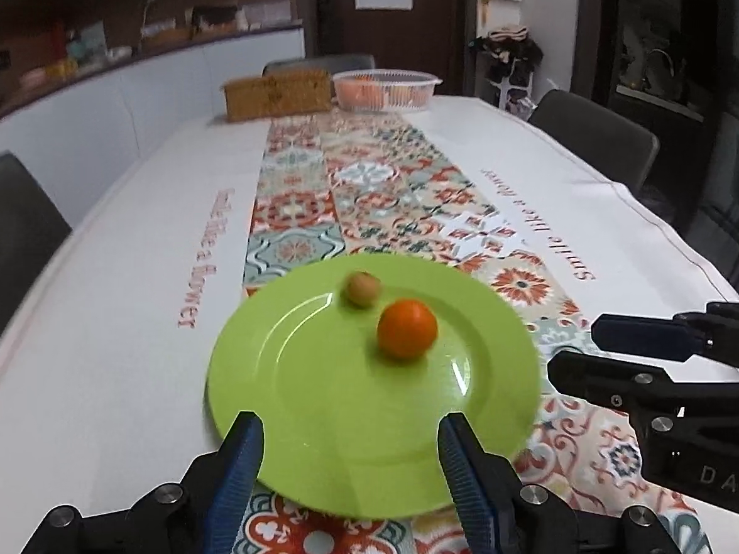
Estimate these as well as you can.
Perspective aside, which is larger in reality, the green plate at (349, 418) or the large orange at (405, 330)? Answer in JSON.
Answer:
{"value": "green plate"}
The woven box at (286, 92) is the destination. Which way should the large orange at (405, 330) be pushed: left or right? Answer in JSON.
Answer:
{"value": "left"}
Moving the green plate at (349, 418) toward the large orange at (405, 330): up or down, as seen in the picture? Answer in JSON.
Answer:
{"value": "up"}
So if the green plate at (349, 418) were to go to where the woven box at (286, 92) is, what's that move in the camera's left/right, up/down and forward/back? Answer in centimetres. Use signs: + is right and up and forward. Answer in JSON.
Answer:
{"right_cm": -15, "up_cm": 59, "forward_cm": 54}
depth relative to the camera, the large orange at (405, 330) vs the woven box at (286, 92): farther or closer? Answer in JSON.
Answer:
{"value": "closer"}
